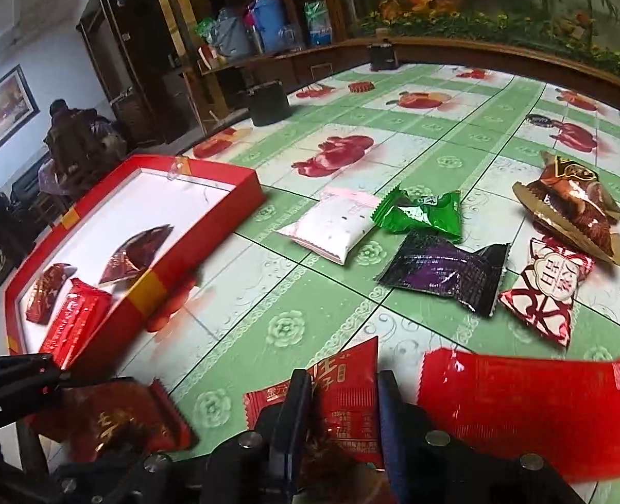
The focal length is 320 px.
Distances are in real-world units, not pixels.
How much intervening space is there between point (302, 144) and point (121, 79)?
190.22 inches

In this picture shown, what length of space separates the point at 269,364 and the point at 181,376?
0.181 ft

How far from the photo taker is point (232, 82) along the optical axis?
194.5 centimetres

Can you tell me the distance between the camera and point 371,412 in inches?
3.92

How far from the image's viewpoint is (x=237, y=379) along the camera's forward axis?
0.496 feet

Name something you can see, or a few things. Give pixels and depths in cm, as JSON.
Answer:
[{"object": "green flowered tablecloth", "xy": [291, 294], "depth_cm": 18.3}, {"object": "plain red packet", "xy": [532, 412], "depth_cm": 8.7}]

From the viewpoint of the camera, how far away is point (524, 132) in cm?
27.2

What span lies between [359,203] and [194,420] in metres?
0.165

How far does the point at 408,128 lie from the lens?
0.314 metres

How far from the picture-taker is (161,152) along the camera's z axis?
3.302m

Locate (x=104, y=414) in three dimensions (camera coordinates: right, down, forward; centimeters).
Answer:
(-9.8, 6.9, 11.0)

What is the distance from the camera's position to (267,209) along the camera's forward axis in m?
0.258

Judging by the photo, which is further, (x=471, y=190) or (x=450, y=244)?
(x=471, y=190)

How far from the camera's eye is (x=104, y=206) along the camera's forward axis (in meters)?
0.362

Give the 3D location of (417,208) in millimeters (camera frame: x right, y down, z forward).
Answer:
(66, -28, 187)

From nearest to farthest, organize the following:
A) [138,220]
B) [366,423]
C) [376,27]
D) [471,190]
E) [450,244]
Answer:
[366,423] → [450,244] → [471,190] → [138,220] → [376,27]

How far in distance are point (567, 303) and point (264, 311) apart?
16.5cm

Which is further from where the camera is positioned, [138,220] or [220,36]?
[220,36]
